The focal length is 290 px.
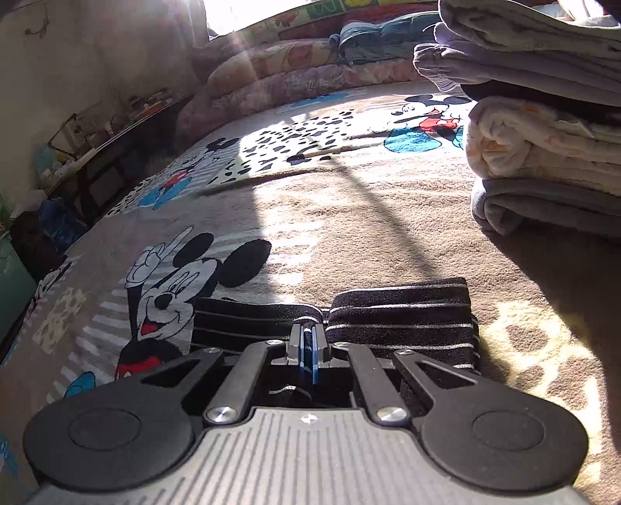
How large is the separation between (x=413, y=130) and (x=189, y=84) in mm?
1632

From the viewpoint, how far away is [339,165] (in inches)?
15.15

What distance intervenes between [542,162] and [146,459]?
10.60 inches

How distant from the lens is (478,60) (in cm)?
13.5

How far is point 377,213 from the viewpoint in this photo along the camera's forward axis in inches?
10.74

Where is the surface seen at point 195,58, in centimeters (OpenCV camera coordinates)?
(-62.4, -113.7, 123.4)

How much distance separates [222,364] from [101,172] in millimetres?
2032

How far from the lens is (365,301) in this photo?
167 mm

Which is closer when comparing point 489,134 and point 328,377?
point 328,377

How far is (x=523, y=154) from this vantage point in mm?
165

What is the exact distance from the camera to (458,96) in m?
0.52

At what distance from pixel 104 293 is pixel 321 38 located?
127.5 centimetres

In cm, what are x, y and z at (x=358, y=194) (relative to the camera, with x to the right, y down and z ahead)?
(5.7, -7.4, 31.2)

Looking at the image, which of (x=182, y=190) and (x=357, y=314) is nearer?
(x=357, y=314)

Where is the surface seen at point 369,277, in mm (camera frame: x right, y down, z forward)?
(48, 12, 219)

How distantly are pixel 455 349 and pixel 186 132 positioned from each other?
134.3 centimetres

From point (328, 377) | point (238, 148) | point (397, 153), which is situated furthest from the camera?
point (238, 148)

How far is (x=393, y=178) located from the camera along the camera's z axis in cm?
31.9

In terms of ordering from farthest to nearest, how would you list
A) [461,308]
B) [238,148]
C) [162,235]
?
[238,148]
[162,235]
[461,308]

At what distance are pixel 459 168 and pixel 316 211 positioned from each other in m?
0.18

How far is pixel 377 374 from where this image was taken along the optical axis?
0.07 metres

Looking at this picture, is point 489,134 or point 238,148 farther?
point 238,148

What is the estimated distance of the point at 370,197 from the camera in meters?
0.30
